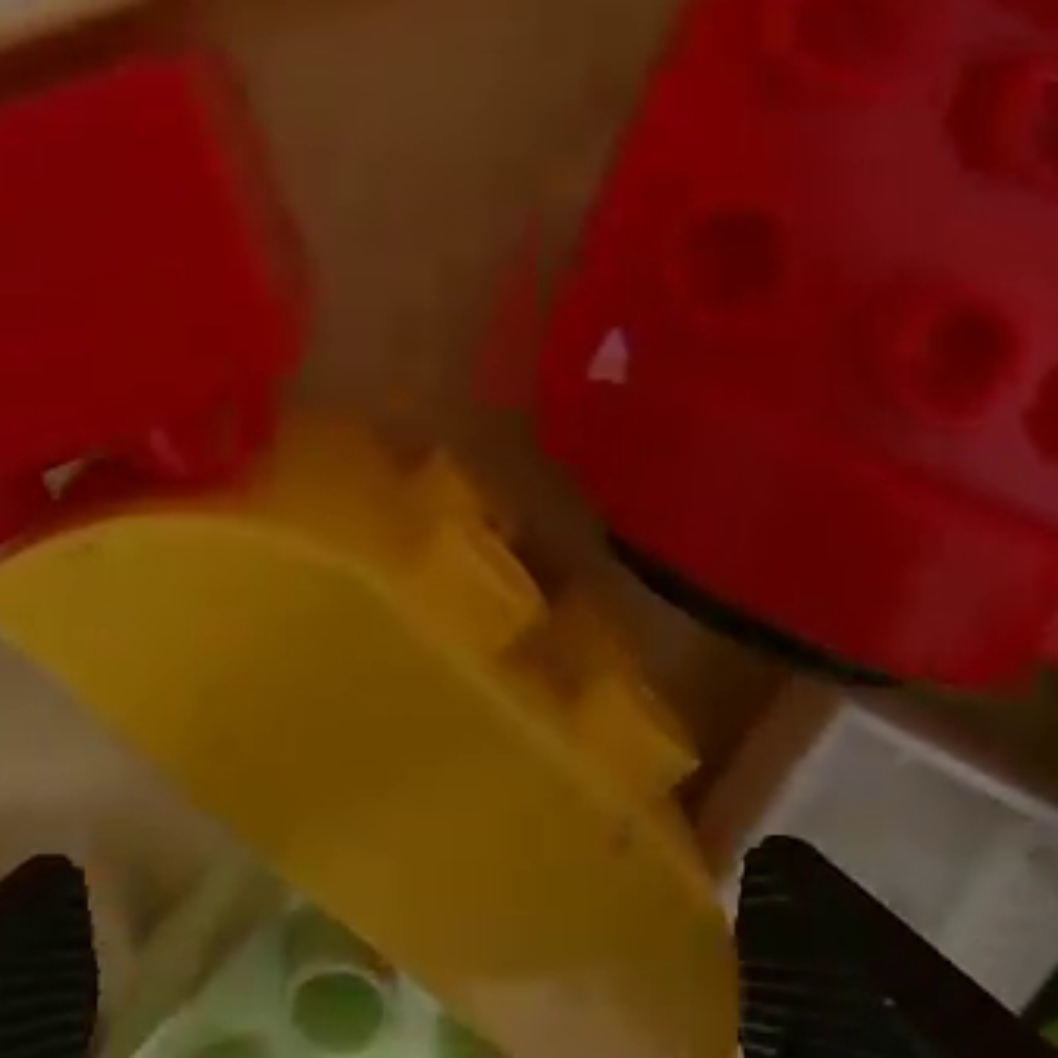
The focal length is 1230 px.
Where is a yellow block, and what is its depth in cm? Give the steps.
Location: (387, 773)
Opposite edges: (303, 892), (552, 605)
Span in pixels = √((552 − 303)² + (892 − 605)²) = 380 px
Actual span ≈ 2.6 cm
Distance from the camera = focal length × actual span / span in pixels = 1230 × 2.6 / 380 = 8.4 cm
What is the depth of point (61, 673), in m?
0.079
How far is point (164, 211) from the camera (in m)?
0.071
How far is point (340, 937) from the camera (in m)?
0.099
